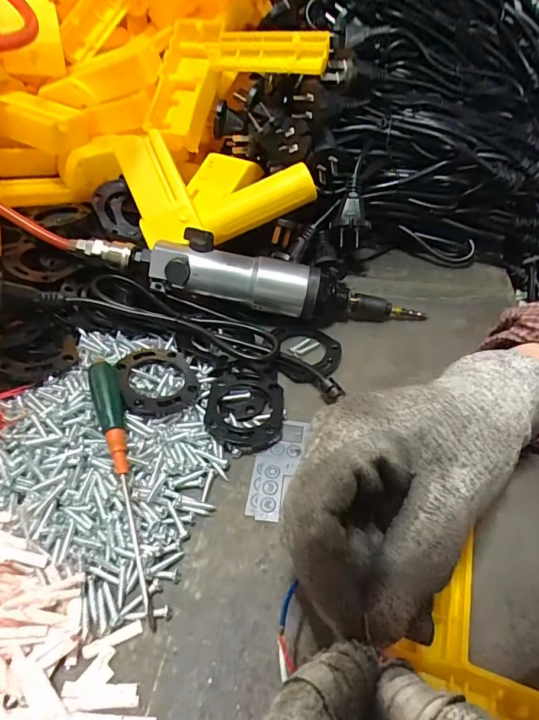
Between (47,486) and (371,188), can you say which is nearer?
(47,486)

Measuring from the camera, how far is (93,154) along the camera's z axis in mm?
374

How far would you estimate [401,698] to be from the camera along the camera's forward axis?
0.417 feet

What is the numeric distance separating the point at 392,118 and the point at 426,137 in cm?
3.3

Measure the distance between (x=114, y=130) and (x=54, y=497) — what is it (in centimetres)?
33.8

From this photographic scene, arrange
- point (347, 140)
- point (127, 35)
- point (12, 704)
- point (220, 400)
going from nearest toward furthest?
1. point (12, 704)
2. point (220, 400)
3. point (347, 140)
4. point (127, 35)

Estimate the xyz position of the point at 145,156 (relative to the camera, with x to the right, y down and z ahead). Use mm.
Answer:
(-102, -167, 365)

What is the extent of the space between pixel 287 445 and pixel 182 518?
76 mm

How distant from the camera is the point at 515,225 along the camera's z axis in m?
0.399

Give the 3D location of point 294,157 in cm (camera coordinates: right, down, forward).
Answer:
(2.1, -16.9, 37.3)

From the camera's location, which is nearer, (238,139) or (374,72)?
(374,72)

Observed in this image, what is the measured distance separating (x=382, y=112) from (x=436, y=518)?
13.61 inches

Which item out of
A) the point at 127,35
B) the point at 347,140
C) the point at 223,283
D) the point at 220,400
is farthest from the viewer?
the point at 127,35

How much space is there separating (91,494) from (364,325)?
228 millimetres

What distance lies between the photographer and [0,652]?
19.7 centimetres

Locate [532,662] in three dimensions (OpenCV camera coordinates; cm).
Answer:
(11.7, 13.4, 19.8)

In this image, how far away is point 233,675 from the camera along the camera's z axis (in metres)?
0.199

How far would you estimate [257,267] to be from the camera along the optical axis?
0.336 metres

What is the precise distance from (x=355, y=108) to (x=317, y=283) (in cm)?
16.1

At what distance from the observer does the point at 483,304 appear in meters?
0.367

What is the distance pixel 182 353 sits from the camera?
31.9 centimetres

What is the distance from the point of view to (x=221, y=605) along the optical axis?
0.719 ft

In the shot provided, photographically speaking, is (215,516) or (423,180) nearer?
(215,516)
